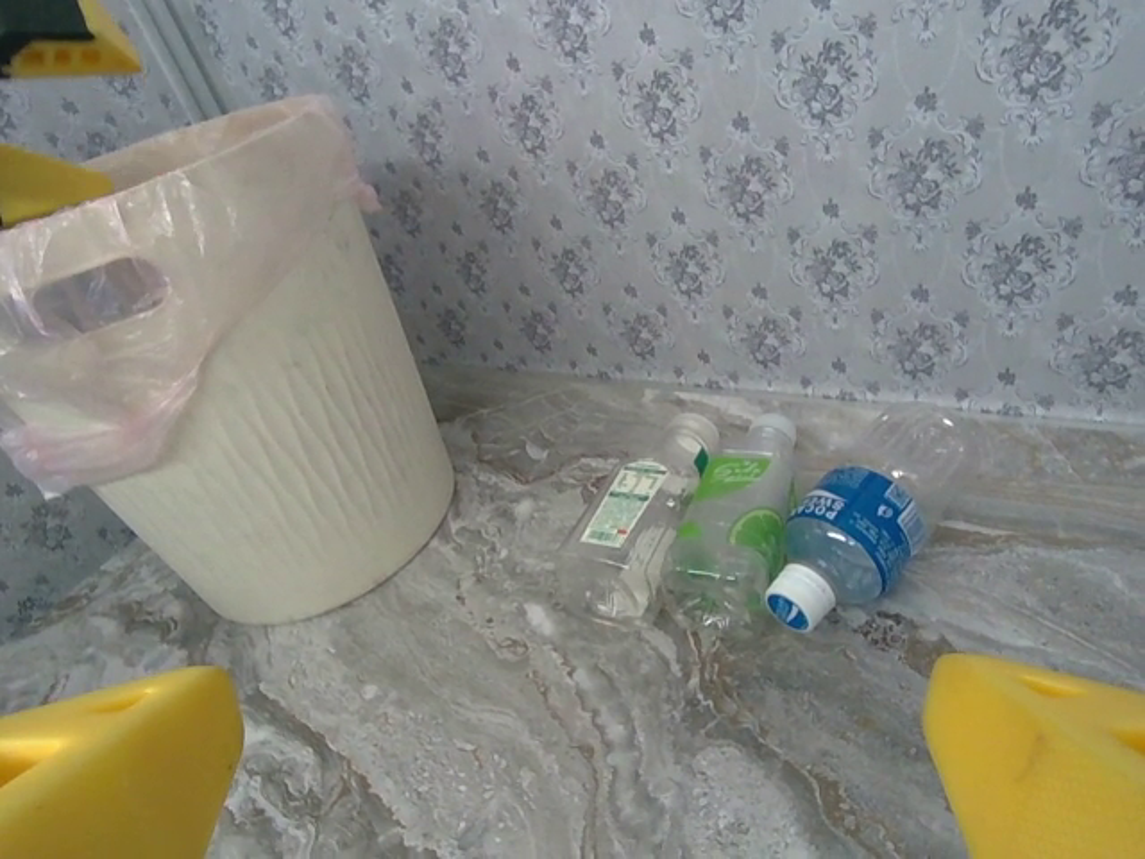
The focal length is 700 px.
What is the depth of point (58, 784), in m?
0.064
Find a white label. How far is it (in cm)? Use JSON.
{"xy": [637, 482], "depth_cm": 43.4}
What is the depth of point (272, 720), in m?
0.433
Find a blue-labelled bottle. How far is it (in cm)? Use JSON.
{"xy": [868, 518], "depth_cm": 36.3}
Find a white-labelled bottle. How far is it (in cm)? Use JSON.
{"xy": [618, 544], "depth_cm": 39.3}
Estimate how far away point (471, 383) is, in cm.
72.4
